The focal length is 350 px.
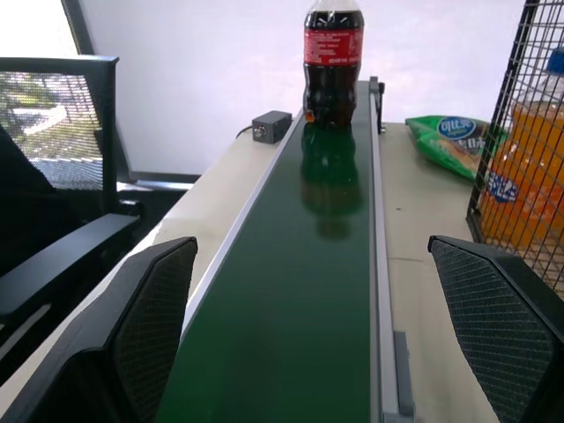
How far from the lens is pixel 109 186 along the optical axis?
2.284 feet

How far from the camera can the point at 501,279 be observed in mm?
70

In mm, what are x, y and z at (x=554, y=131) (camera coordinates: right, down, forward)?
(201, -60, 251)

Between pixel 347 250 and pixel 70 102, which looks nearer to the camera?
pixel 347 250

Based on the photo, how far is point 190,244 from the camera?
0.10 m

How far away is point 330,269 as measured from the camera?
18.3 cm

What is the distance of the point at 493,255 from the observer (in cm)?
7.7

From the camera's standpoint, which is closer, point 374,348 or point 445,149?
point 374,348

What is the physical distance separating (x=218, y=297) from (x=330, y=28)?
0.28m

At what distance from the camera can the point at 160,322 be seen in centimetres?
7.3

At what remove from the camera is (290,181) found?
0.27 metres

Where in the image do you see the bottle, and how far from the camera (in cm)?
[333,63], 33.6 cm

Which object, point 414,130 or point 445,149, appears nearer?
point 445,149

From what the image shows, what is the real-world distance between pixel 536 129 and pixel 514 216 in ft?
0.23

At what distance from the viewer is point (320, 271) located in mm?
181

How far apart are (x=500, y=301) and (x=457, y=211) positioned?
0.32 meters

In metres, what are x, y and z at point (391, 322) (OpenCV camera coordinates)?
(0.048, 0.048, 0.152)

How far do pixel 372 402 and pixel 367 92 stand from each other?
493 mm

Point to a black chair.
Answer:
(53,159)
